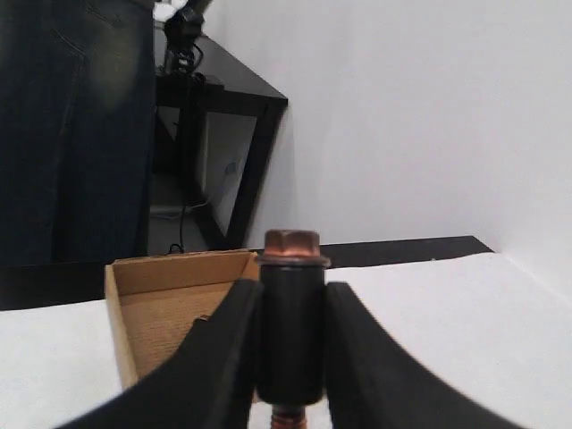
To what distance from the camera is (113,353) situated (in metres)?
0.37

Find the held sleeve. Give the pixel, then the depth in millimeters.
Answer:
(290, 330), 107 millimeters

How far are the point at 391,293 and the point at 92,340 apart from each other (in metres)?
0.33

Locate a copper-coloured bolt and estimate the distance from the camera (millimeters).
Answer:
[294, 243], 111 millimeters

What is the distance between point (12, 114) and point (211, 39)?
117.6 centimetres

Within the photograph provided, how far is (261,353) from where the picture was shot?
0.11 meters

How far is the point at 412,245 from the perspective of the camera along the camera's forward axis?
2.155 feet

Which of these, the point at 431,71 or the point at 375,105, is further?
the point at 375,105

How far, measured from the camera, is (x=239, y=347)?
84 mm

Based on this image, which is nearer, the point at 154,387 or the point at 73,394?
the point at 154,387

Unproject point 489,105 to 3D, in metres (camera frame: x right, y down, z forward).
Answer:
(0.343, -0.153, 0.753)

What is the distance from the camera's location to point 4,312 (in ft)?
1.24

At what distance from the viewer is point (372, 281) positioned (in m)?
0.55

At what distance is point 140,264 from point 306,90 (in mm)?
913

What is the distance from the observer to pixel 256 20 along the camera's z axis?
148.9 centimetres

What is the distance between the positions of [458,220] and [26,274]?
0.69 m

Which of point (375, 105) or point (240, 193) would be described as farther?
point (240, 193)

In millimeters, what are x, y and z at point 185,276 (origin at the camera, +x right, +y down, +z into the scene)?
(-103, 83, 450)

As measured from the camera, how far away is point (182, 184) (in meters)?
2.07
